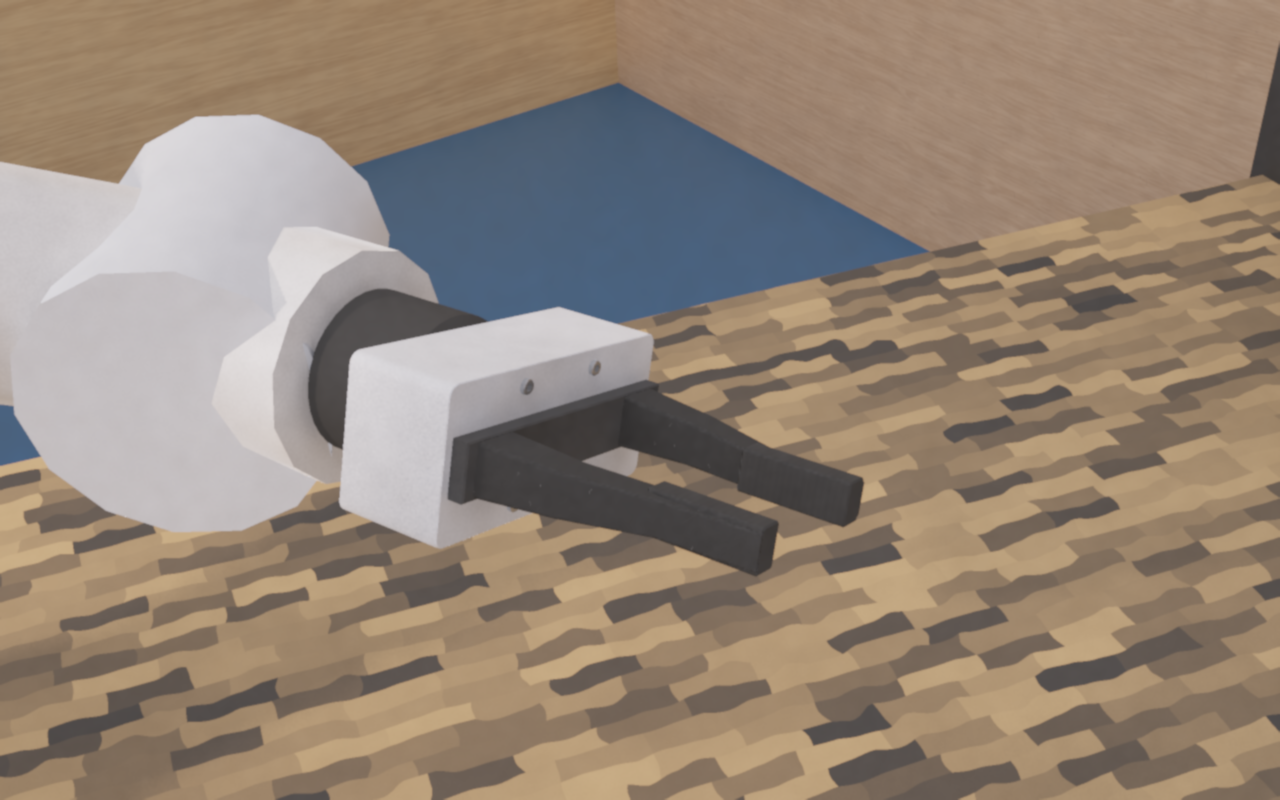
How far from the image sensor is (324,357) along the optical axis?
0.46 meters

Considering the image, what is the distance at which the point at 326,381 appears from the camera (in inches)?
18.18

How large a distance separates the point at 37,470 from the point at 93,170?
2179 mm

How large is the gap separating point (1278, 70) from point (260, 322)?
83.5 cm

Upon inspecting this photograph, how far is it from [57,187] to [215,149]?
0.06 meters

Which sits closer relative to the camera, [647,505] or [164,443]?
[647,505]

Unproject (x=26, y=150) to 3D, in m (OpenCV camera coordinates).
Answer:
(-1.134, -0.461, 2.753)

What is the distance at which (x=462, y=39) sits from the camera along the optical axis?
3.19 metres

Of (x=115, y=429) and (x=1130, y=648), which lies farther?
(x=1130, y=648)

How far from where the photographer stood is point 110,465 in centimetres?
49.3

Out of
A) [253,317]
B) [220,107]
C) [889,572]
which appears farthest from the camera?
[220,107]

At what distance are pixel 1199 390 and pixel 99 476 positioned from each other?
62.5 cm

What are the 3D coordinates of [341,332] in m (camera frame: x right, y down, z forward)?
(-0.093, -0.021, 0.463)

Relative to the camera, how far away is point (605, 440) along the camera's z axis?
465 mm

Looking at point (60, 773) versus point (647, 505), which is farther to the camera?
point (60, 773)

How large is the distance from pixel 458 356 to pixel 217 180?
0.421 feet

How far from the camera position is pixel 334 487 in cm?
81.7

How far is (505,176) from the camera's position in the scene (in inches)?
122.29

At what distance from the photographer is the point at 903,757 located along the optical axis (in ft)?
2.12

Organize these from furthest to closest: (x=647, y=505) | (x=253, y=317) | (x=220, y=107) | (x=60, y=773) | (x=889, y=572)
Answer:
(x=220, y=107) > (x=889, y=572) > (x=60, y=773) > (x=253, y=317) > (x=647, y=505)

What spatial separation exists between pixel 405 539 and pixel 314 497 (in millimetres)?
66

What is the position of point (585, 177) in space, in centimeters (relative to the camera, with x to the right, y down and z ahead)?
(-11.3, -46.2, 308.9)

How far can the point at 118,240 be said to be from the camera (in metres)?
0.47
